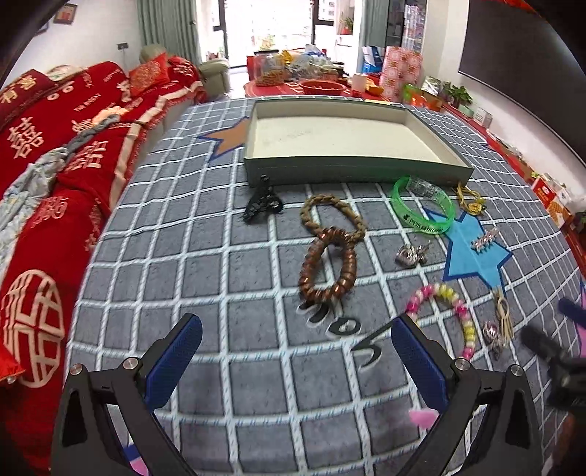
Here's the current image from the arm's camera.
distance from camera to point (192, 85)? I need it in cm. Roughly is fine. 146
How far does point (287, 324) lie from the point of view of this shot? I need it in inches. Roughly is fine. 6
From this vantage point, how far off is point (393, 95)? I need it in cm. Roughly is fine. 196
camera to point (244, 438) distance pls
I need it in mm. 97
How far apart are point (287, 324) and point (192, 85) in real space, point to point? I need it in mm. 2201
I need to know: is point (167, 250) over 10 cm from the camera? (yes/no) yes
